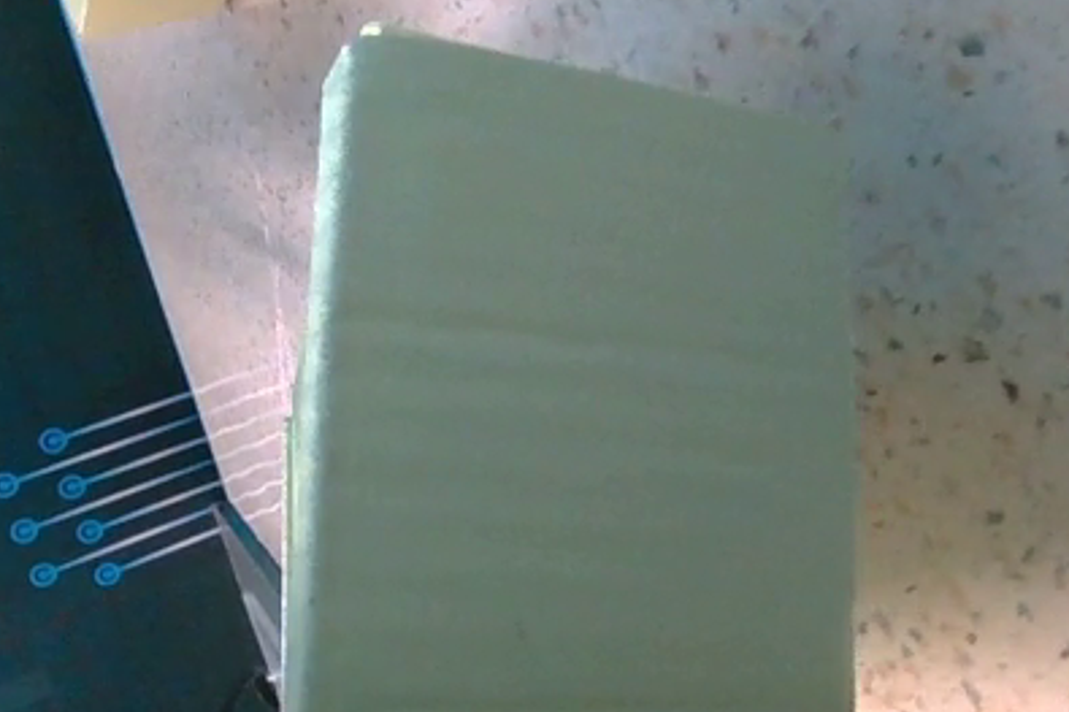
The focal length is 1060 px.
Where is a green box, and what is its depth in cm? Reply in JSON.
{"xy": [572, 374], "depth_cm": 7.2}
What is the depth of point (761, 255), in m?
0.078
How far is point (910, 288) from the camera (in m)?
0.118
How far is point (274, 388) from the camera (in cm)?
44.8
